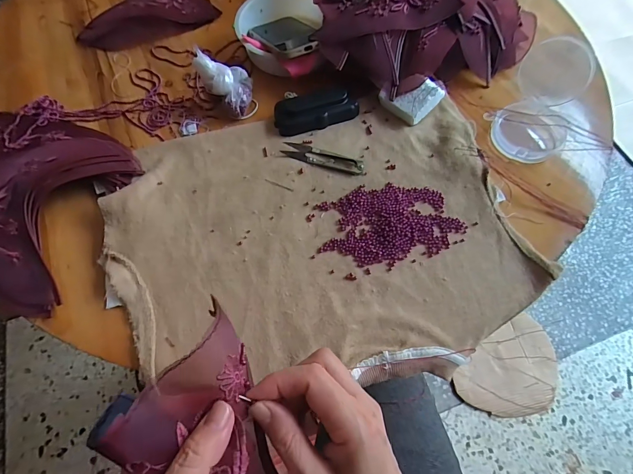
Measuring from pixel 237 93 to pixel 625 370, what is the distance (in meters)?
1.250

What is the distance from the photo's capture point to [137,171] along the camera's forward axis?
0.418 metres

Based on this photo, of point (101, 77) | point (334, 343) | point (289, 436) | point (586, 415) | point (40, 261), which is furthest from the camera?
point (586, 415)

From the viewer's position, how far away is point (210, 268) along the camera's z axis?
0.373m

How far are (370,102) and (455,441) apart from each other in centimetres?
91.3

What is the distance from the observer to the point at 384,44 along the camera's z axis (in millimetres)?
438

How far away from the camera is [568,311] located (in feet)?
3.494

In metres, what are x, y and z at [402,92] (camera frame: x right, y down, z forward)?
(0.109, -0.183, 0.438)

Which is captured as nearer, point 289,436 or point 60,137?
point 289,436

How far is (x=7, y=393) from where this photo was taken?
991 millimetres

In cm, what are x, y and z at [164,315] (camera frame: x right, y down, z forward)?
(-15.4, 8.0, 35.2)

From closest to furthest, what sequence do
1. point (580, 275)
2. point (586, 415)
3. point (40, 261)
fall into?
1. point (40, 261)
2. point (586, 415)
3. point (580, 275)

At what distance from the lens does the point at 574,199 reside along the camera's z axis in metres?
0.415

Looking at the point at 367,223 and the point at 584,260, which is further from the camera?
the point at 584,260

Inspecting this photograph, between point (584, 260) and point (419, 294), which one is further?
point (584, 260)

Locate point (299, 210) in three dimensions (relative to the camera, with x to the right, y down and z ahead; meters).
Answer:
(-0.020, -0.031, 0.401)

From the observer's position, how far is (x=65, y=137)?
0.428m

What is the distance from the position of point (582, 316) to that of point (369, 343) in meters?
1.053

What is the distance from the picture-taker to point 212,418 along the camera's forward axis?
196mm

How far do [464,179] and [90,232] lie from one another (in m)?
0.443

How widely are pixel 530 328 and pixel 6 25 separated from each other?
1.368 meters

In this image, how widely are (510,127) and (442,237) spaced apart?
0.287 metres

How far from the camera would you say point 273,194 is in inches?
15.98
